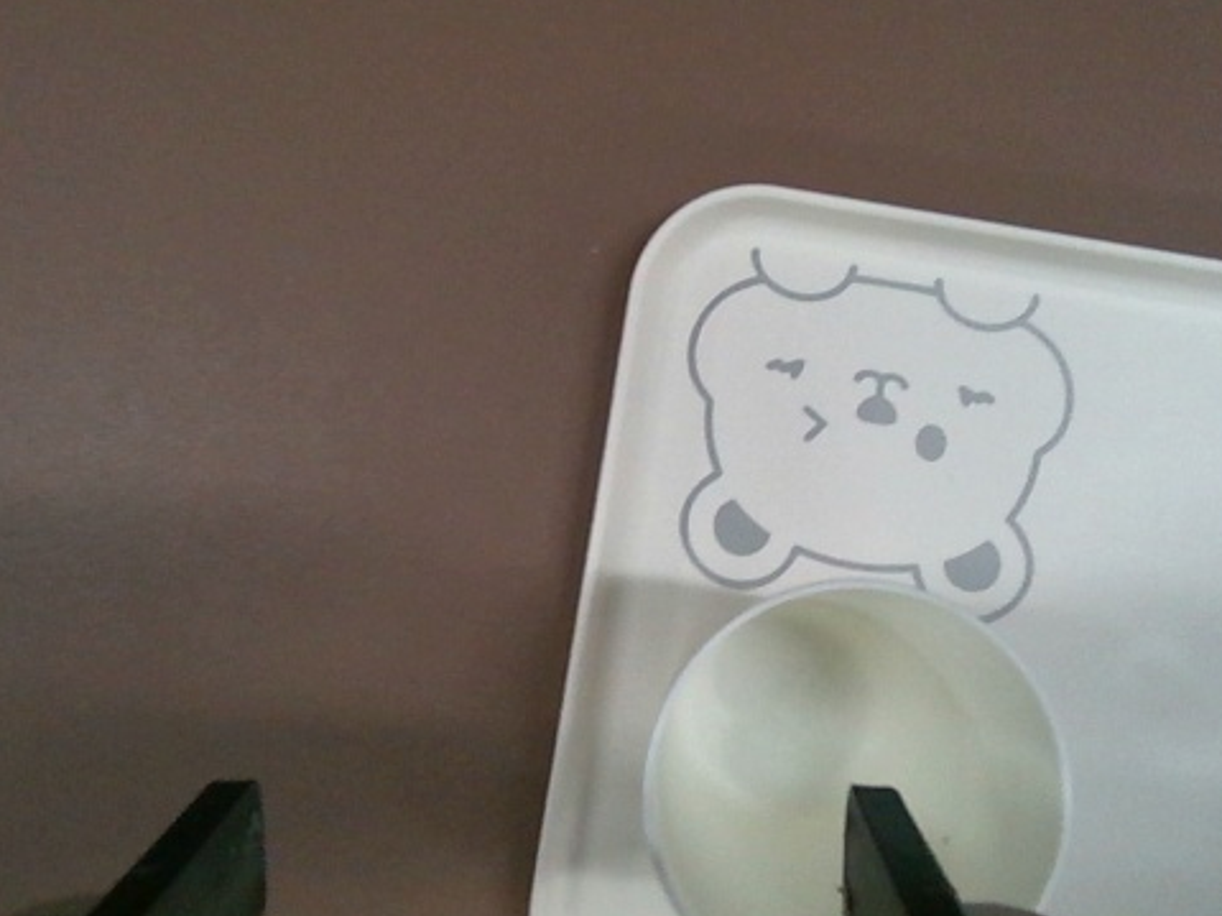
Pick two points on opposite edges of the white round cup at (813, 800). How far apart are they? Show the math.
Real size ≈ 8.7 cm
Edge pixels: (666, 882), (1026, 683)
Size in pixels = √((1026 - 666)² + (882 - 683)²) = 411 px
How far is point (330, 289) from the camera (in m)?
0.268
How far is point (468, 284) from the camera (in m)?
0.268
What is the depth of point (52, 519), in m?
0.263
